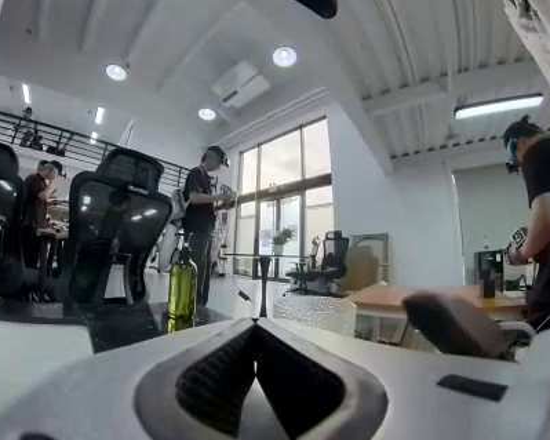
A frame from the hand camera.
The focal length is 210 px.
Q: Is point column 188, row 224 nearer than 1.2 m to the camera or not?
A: no
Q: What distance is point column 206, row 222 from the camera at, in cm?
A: 174.2 cm
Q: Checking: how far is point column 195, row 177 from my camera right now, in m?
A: 1.739 m
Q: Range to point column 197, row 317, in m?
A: 0.457 m
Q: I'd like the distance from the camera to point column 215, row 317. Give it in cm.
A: 48.3 cm
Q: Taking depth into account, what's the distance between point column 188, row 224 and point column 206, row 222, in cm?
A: 15.7 cm
